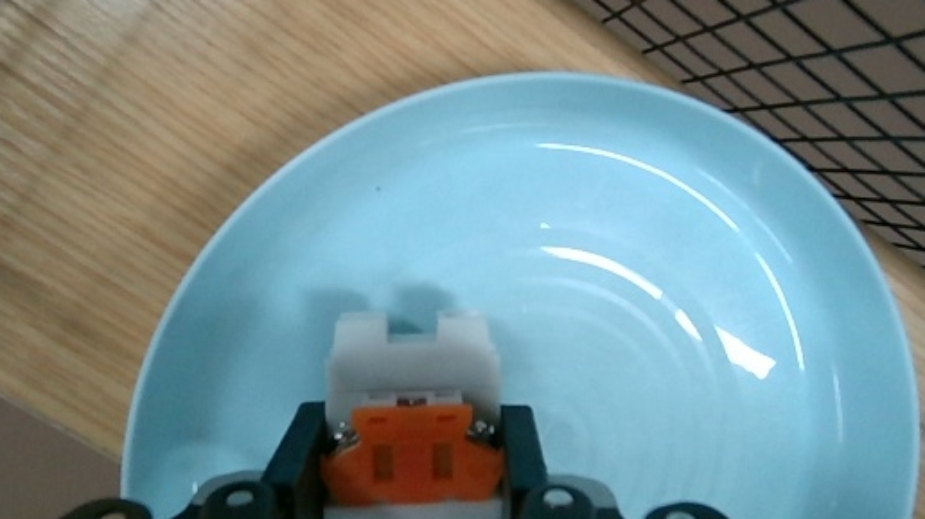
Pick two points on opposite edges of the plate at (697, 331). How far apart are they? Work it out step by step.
Real size ≈ 16.7 cm
Opposite edges: (191, 269), (913, 376)
Apparent size = √((913 - 191)² + (376 - 269)²) = 730 px
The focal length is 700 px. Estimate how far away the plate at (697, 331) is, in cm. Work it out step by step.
Depth = focal length × real size / apparent size = 700 × 16.7 / 730 = 16.0 cm
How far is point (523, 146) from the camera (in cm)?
16.0
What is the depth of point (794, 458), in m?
0.180
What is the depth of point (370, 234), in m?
0.160
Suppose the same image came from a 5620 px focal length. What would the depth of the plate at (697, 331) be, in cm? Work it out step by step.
Depth = focal length × real size / apparent size = 5620 × 16.7 / 730 = 128.6 cm
